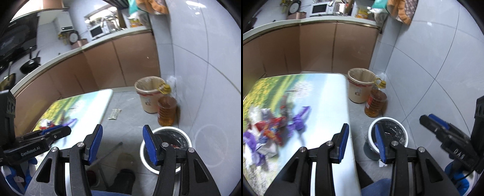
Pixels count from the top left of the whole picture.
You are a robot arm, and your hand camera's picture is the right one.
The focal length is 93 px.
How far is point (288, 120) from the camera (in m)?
0.200
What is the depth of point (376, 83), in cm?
68.8
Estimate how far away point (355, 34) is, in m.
0.780
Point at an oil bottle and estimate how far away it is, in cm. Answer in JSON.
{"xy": [375, 103], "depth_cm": 74.3}
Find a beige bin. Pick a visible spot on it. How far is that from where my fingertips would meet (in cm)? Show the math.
Where the fingertips would meet: pixel (362, 125), depth: about 13.1 cm
Beige bin: pixel (359, 87), depth: about 77.5 cm
Ahead = object depth - fingertip depth = 77.5 - 13.1 = 64.4 cm
Right of the fingertips: about -2.1 cm
Down from the fingertips: about -15.2 cm
Total distance = sqrt(ahead^2 + right^2 + down^2) = sqrt(64.4^2 + (-2.1)^2 + (-15.2)^2) = 66.2 cm
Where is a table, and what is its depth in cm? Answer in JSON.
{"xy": [327, 105], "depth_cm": 27.7}
